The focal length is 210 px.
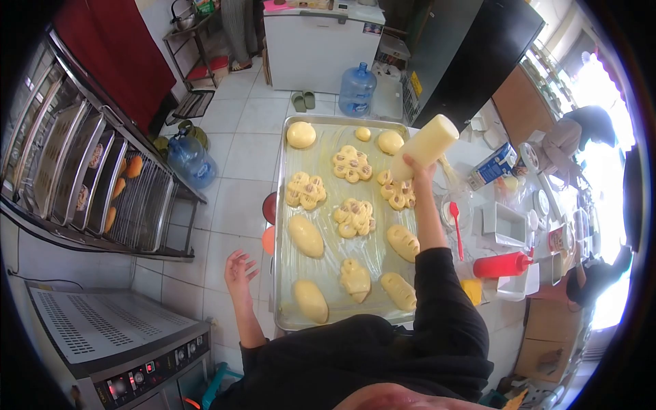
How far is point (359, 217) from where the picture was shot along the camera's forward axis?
0.513 metres

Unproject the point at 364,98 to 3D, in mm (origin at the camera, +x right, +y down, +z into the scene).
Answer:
(346, -778, 1467)

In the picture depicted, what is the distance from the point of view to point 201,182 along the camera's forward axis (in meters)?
1.264

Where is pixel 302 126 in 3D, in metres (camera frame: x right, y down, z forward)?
(-0.051, -0.210, 0.581)

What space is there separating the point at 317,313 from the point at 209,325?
92.1 centimetres

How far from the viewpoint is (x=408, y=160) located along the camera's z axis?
1.438 feet

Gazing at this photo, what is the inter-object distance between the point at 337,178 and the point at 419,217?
0.244m

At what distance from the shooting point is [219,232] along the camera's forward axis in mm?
1282

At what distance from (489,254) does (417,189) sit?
1.346ft

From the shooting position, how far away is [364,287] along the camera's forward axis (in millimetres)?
460

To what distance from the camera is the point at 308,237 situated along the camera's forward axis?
19.64 inches

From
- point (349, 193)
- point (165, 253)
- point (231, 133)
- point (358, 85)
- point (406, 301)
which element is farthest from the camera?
point (231, 133)

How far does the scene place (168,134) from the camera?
4.799 feet

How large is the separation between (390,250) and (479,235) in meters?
0.341

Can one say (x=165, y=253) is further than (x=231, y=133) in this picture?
No

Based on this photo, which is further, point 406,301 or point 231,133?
point 231,133

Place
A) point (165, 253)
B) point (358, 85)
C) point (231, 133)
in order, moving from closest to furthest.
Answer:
point (165, 253) → point (358, 85) → point (231, 133)

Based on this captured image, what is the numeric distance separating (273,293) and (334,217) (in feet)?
0.803

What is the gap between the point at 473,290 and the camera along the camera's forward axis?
43.6cm

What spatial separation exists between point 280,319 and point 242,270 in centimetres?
17.1

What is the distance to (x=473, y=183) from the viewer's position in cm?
57.5

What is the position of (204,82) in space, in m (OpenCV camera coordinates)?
(-1.141, -1.160, 1.613)

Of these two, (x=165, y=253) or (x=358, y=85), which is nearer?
(x=165, y=253)
